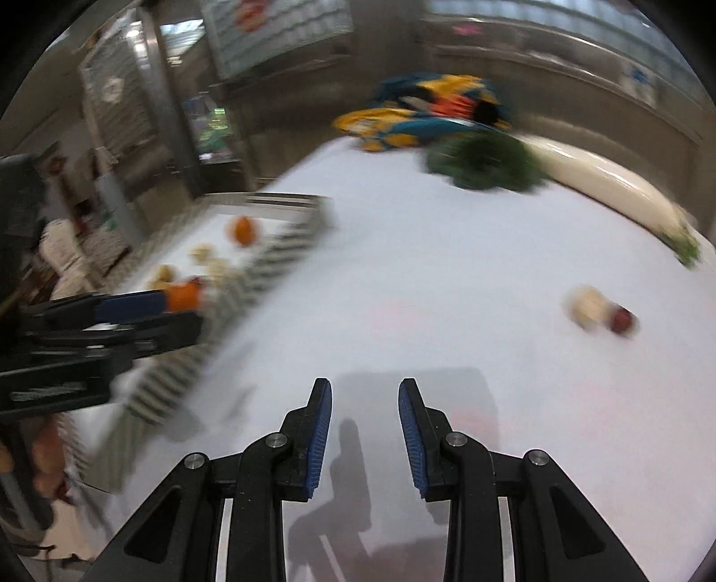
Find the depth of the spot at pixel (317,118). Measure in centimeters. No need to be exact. 68 cm or so.
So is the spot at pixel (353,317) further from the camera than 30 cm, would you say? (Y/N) N
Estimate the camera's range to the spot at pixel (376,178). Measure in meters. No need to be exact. 0.35 m.
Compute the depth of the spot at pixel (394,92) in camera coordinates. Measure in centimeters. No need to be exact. Looks like 45 cm.
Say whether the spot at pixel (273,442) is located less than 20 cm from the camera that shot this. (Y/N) Y
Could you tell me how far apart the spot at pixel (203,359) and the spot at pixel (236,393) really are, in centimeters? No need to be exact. Just about 4 cm.
